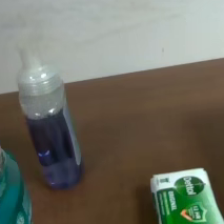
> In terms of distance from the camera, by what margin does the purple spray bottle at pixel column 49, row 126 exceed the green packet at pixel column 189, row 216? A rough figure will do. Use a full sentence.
Measured from the camera, the purple spray bottle at pixel column 49, row 126 sits behind the green packet at pixel column 189, row 216 by 6 centimetres.
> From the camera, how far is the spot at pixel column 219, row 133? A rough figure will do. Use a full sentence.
From where the picture was taken, the spot at pixel column 219, row 133 is about 42 centimetres away.
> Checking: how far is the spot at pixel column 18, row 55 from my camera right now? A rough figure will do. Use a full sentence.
The camera is separated from the spot at pixel column 18, row 55 by 61 centimetres.
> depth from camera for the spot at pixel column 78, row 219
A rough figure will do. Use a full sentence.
The spot at pixel column 78, row 219 has a depth from the camera of 34 centimetres.
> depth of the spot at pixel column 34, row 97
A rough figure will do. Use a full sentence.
As far as I can tell, the spot at pixel column 34, row 97 is 33 centimetres from the camera.
